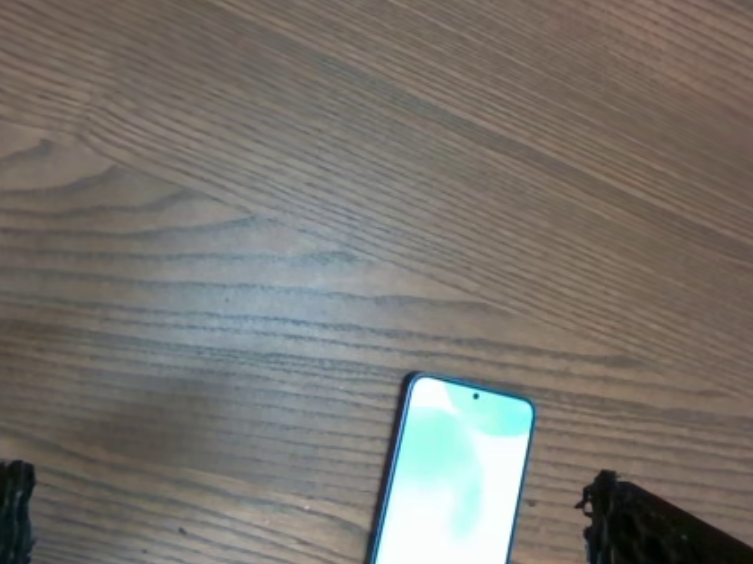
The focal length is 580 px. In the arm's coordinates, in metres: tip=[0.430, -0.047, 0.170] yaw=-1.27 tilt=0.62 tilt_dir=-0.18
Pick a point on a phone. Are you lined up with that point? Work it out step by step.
Phone: at (464, 427)
Where the gripper would land if lowered vertically: (193, 403)
Error right in the picture ~ 0.134 m
Error up in the picture ~ -0.014 m
Picture right, in the arm's axes = (cos(yaw), sin(yaw)) = (cos(-1.27), sin(-1.27)) = (0.296, -0.955)
Picture up, in the arm's axes = (-sin(yaw), cos(yaw)) = (0.955, 0.296)
Move = error right * picture right + error up * picture up = 0.134 * (0.296, -0.955) + (-0.014) * (0.955, 0.296) = (0.026, -0.132) m
New position = tip + move = (0.430, -0.047) + (0.026, -0.132) = (0.456, -0.179) m
Distance to move = sqrt(0.026**2 + (-0.132)**2) = 0.135 m
Lined up (within 0.02 m)? 0.135 >= 0.02, so no
